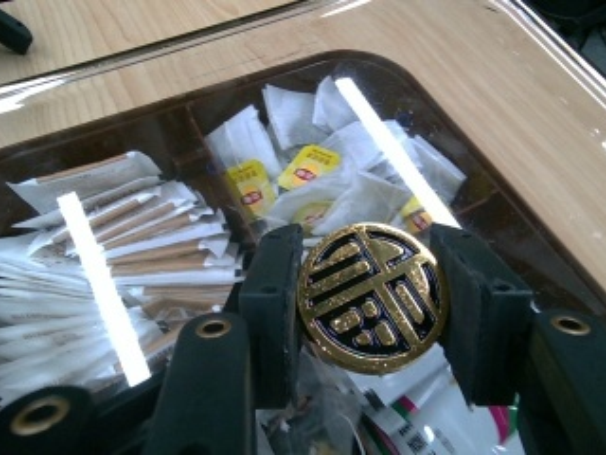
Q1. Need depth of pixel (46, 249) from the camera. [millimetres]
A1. 210 millimetres.

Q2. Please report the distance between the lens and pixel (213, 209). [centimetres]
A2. 22.8 centimetres.

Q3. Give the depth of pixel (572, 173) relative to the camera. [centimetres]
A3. 29.1 centimetres.

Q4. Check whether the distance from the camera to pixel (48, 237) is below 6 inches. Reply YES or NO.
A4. NO.

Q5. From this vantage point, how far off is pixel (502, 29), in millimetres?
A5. 374 millimetres.

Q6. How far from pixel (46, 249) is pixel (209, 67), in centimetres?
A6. 19.1 centimetres.

